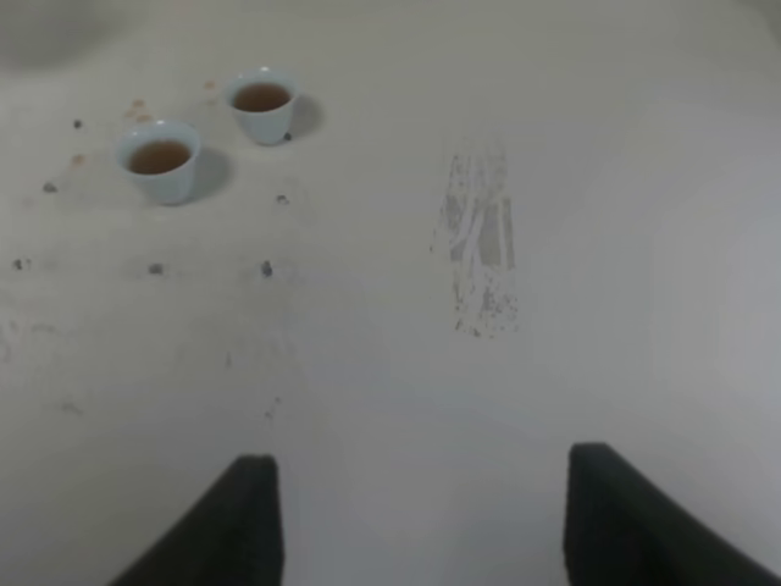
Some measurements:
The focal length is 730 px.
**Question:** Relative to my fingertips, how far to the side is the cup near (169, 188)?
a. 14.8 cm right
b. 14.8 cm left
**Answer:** b. 14.8 cm left

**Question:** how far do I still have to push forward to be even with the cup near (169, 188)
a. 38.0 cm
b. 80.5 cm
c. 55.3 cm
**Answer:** a. 38.0 cm

